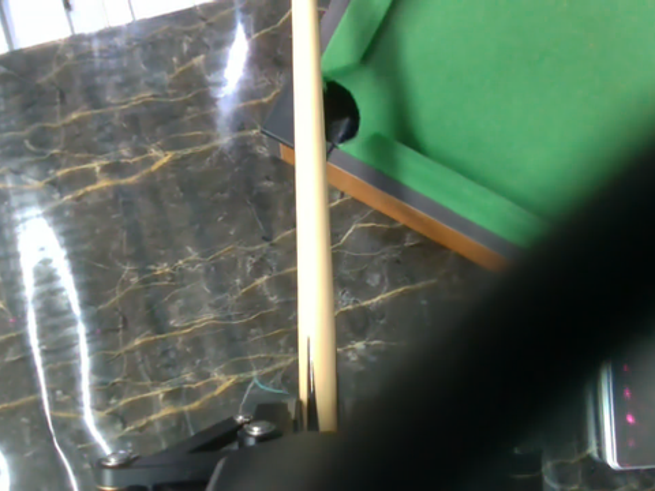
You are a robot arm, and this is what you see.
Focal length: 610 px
How far back from the lens is the point at (395, 409)? Answer in cm.

About 37.5 cm

depth of the point at (609, 360)
Answer in cm.

About 39.1 cm

Camera distance of the point at (446, 293)? Answer in cm.

About 39.4 cm

How far does the camera sit from the point at (194, 255)? Answer in cm.

About 38.9 cm

how about the point at (410, 382), is it farther than 20 cm from the camera
(yes/no)

Yes

Between the point at (609, 30) and the point at (194, 255), what's the distance? Answer in cm.

About 27.9 cm

How far does the point at (367, 156) lie from the point of view of this shot? Answer in cm.

About 32.5 cm

